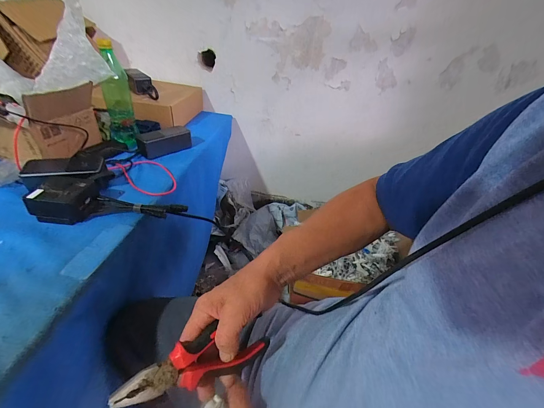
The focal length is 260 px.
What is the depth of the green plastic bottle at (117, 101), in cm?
64.1
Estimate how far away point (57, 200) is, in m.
0.42
